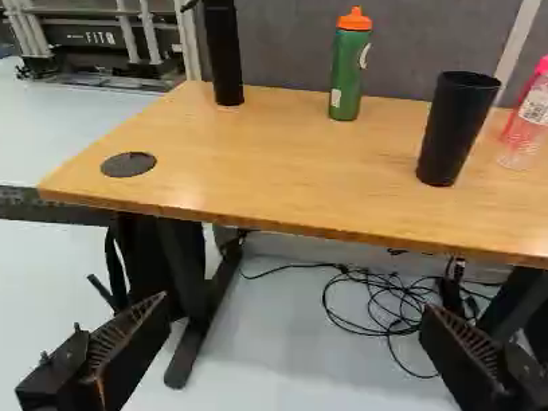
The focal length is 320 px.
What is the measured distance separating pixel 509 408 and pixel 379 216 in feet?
1.239

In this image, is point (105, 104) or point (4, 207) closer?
point (4, 207)

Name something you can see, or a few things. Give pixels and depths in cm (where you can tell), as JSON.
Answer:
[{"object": "table", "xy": [294, 202], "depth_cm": 50.2}, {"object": "clear bottle", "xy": [536, 120]}, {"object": "black cup", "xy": [457, 128], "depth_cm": 45.7}, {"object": "tall black bottle", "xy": [224, 46], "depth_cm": 73.0}]

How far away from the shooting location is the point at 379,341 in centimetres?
99.9

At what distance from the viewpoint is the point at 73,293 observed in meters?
1.200

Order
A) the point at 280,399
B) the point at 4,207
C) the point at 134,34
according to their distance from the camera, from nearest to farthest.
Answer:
the point at 280,399 → the point at 4,207 → the point at 134,34

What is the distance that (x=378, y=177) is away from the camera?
1.808ft

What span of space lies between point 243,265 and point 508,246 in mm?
1006

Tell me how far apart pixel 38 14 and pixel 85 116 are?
90.5 cm

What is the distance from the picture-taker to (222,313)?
111.3 centimetres

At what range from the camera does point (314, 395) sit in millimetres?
872

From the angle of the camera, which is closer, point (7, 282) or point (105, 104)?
point (7, 282)

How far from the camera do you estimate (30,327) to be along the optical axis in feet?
3.581

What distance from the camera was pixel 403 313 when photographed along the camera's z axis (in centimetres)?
108.3

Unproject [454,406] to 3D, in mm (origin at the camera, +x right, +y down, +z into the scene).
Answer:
(512, 569, 825)

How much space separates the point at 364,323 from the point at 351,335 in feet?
0.233

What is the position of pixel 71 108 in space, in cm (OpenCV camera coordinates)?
(-153.6, -73.3, 260.3)

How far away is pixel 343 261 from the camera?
4.160 feet
